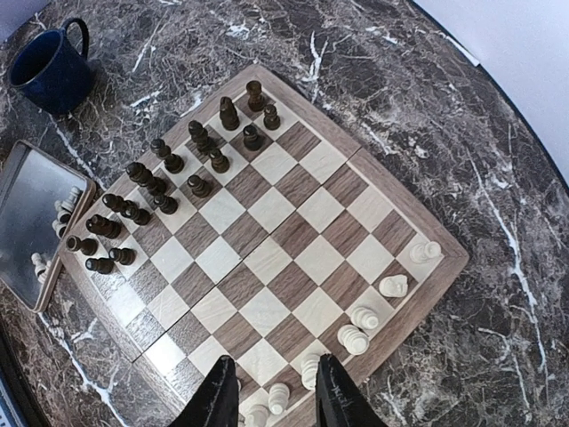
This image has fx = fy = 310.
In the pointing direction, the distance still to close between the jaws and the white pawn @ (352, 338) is 7.0 centimeters.
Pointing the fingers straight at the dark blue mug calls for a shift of 25.3 centimeters left and 11.9 centimeters up.
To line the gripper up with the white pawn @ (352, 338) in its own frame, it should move 5.0 centimeters right and 6.7 centimeters down.
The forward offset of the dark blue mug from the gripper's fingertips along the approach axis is 23.3 centimeters.
